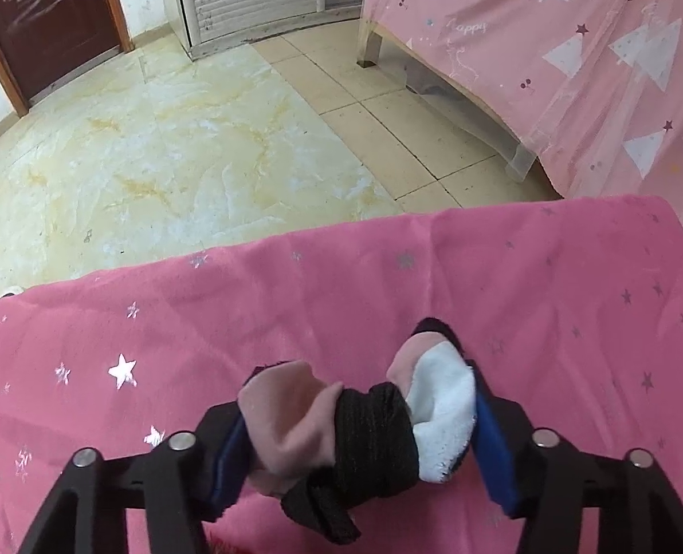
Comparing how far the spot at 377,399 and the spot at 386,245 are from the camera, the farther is the spot at 386,245.
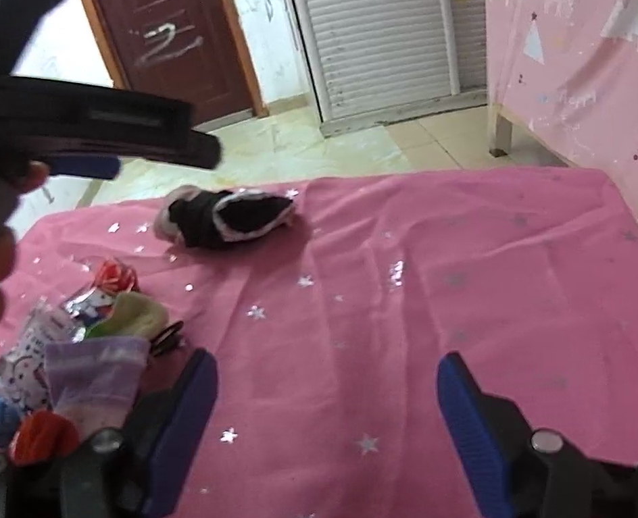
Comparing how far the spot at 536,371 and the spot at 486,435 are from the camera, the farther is the spot at 536,371.
